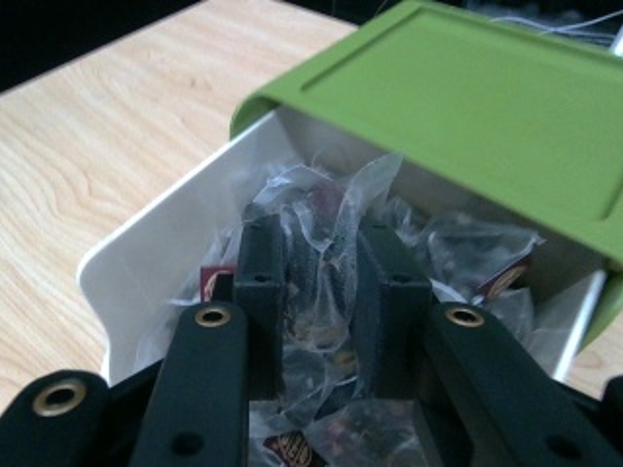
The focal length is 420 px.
Is the separation between point x=411, y=84 and the camera under 14 cm?
Answer: Nope
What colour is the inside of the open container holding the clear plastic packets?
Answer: The inside of the container is white.
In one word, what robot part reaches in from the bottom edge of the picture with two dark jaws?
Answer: Gripper
So how far is point x=411, y=84 from the green lid at x=491, y=96? Round it.
Answer: That's roughly 3 cm.
how far apart point x=590, y=335 and point x=12, y=331
Round it.
Answer: Straight line: 28 cm.
Range to point x=12, y=331? Round it.
Answer: Maybe 23 cm.
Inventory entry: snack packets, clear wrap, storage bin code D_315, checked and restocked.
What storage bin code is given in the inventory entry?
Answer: The storage bin code is D_315.
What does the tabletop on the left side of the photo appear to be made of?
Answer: It appears to be made of light wood or a wood-look laminate.
